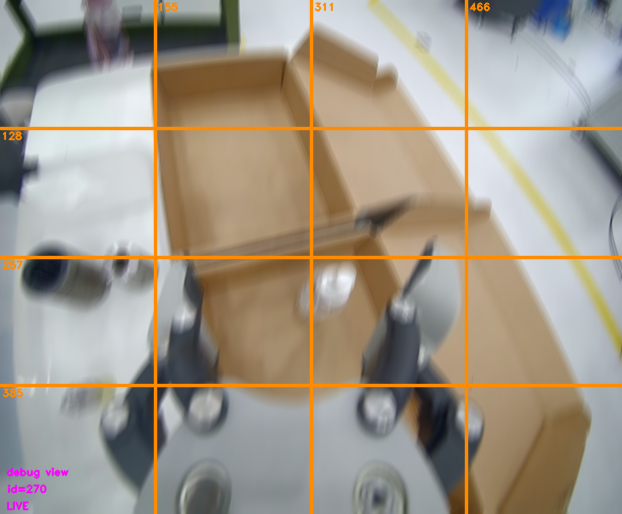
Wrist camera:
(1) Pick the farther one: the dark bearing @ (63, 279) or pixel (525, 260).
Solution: pixel (525, 260)
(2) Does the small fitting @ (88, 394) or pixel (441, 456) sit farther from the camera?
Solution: small fitting @ (88, 394)
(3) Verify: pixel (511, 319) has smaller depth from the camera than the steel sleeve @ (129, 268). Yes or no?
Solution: No.
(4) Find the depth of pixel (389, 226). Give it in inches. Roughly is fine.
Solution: 11
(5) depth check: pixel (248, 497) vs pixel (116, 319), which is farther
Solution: pixel (116, 319)
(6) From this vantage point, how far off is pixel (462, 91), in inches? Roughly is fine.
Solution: 64
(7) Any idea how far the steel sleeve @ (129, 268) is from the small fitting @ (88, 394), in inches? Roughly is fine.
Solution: 5
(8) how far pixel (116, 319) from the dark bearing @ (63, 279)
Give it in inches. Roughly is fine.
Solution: 3
